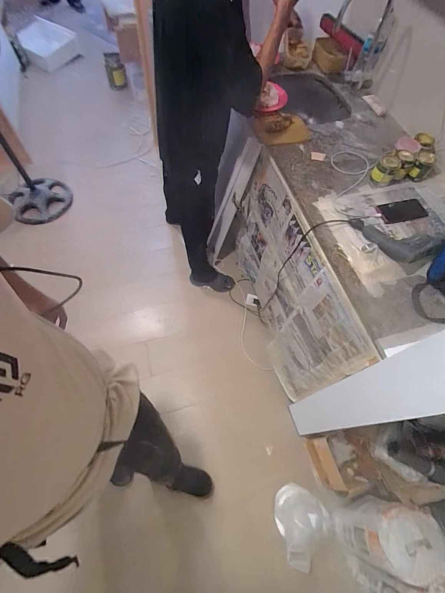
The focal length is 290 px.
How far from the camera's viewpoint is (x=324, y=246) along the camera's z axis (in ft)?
3.02

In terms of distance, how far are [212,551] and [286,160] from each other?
5.607ft

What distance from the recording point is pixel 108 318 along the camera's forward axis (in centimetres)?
173.0

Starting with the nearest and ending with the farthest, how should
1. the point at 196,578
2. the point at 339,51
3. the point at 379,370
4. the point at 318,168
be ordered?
the point at 379,370
the point at 318,168
the point at 196,578
the point at 339,51

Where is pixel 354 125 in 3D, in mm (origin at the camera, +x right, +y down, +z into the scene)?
(572, -739, 1259)

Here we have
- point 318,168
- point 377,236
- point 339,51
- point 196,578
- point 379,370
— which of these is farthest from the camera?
point 339,51

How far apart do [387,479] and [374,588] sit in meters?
0.42

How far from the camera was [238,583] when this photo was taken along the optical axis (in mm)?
1272

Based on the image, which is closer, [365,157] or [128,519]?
[365,157]

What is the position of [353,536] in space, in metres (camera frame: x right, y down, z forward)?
(0.533, 0.976, 1.184)

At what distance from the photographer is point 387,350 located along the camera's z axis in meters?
0.76

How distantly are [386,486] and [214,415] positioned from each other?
0.82 m

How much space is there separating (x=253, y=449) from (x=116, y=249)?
1.49 m

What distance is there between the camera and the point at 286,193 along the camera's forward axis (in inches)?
44.27

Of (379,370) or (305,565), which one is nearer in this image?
(379,370)

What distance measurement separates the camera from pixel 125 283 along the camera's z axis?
72.38 inches

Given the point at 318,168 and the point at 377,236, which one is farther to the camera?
the point at 318,168

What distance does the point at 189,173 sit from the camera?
1.60 meters

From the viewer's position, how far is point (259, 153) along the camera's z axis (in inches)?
48.81

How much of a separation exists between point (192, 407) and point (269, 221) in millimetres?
1051

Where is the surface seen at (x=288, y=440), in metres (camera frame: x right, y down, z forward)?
(0.337, 0.736, 1.492)

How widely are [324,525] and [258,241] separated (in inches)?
53.97

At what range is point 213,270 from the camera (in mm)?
1902
